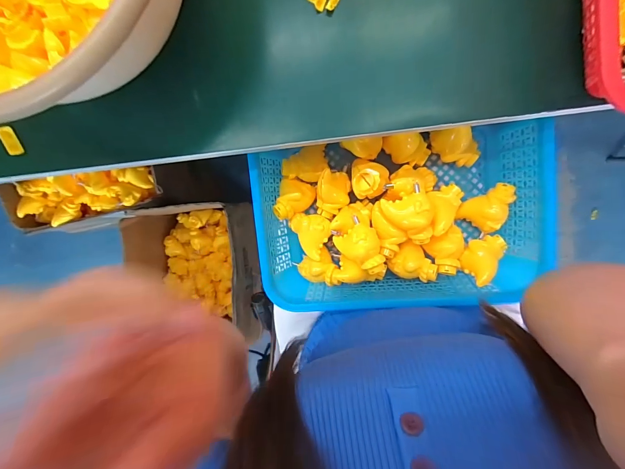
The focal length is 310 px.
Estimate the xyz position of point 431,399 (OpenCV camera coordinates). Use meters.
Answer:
(0.077, 0.107, 0.201)

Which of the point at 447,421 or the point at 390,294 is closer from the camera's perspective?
the point at 447,421

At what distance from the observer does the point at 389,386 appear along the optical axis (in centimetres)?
21.4

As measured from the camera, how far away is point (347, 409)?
0.680 feet

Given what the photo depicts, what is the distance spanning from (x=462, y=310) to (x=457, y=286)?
0.064m

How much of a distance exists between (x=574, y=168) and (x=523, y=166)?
2.762 feet

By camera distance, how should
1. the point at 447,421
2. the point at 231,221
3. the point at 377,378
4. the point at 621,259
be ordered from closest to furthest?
the point at 447,421
the point at 377,378
the point at 231,221
the point at 621,259

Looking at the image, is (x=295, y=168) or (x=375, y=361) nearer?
(x=375, y=361)

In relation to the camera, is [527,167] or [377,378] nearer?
[377,378]

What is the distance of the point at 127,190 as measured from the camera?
736 millimetres

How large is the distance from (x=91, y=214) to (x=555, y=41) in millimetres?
971

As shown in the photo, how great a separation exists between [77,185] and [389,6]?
0.772 metres

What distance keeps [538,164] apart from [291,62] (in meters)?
0.357

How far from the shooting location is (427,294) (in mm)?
410

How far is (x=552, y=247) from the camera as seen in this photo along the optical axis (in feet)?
1.186

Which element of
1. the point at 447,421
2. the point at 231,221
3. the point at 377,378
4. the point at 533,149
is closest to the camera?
the point at 447,421

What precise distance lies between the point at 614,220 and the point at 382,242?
102.5 centimetres

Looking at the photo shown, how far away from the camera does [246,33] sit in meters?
0.405

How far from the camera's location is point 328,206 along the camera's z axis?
43.6 cm

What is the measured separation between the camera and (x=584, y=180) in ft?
3.243

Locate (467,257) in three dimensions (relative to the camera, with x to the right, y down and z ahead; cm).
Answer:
(21.2, 3.1, 42.0)

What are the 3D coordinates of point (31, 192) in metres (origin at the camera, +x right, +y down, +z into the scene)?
(-0.711, -0.108, 0.779)

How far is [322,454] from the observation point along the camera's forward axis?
0.189 m
